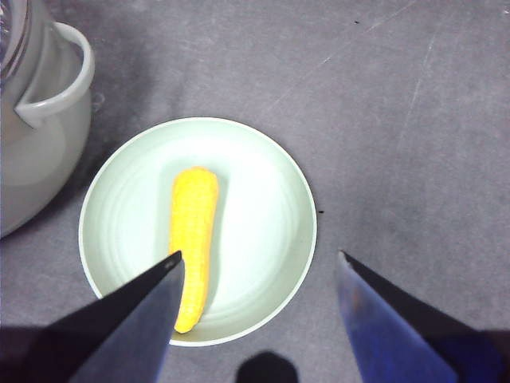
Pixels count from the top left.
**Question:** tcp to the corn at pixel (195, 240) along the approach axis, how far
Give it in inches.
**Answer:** around 6 inches

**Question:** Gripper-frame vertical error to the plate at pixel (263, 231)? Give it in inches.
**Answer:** down by 3 inches

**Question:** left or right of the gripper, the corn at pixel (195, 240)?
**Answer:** left

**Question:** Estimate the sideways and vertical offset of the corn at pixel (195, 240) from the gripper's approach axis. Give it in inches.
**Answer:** left by 2 inches, then down by 3 inches

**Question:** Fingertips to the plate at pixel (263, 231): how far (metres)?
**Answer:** around 0.20 metres

